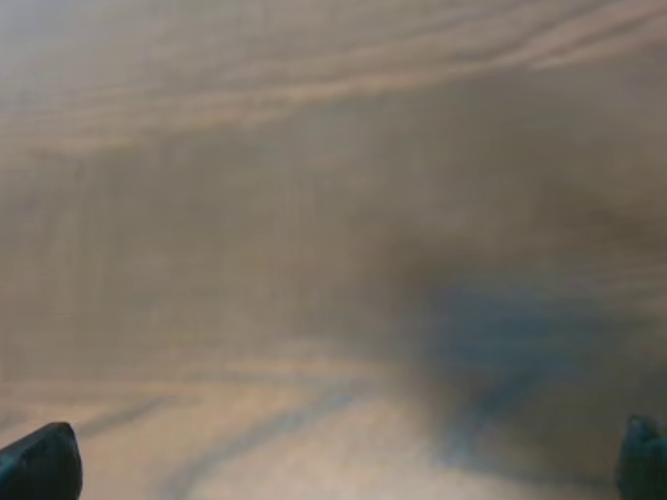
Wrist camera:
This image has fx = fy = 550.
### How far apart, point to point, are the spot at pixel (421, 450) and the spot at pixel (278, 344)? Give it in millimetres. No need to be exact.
90

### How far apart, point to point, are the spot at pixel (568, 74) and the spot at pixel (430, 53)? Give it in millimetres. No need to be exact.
84

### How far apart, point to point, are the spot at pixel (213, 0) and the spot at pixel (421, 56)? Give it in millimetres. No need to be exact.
175

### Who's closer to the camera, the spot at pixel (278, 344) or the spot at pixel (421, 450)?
spot at pixel (421, 450)

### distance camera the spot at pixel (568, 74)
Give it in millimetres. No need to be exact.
315

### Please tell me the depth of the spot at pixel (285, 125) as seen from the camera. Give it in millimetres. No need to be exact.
347

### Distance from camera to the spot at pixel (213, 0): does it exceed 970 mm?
No

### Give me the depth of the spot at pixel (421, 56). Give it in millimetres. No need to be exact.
345

